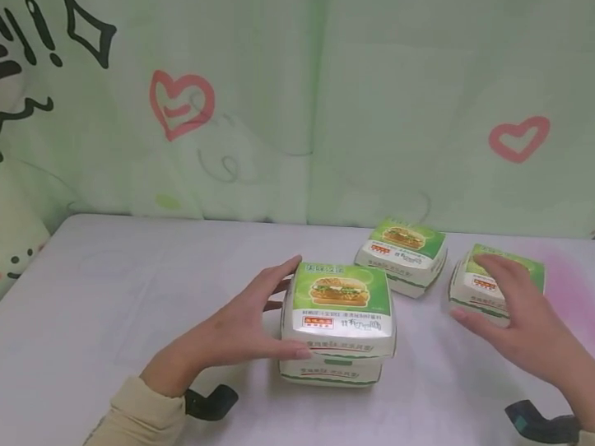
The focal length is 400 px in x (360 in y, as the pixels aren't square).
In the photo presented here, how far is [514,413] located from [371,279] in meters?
0.199

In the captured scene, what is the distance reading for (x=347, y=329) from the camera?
0.392 metres

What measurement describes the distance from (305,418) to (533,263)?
0.385 m

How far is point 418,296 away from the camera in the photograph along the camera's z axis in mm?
592

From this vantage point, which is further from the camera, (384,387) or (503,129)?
(503,129)

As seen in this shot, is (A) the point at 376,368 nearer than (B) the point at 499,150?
Yes

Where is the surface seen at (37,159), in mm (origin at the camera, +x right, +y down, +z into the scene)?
(-426, -115, 675)

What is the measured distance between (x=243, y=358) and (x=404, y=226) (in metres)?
0.353

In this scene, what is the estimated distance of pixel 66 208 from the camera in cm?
74.8

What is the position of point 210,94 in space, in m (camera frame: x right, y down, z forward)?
(-0.126, -0.206, 0.601)

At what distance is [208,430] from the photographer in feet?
1.444

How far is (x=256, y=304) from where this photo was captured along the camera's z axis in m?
0.411

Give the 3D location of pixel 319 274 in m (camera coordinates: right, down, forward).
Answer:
(0.025, 0.065, 0.447)

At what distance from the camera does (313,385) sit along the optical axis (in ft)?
1.556

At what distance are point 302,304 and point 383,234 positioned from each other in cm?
24.1

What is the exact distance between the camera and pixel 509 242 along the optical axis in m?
0.711

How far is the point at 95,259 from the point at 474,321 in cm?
56.5

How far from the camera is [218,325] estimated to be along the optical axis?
403 millimetres

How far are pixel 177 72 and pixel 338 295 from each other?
0.416 m

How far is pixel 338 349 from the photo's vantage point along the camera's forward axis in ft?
1.290
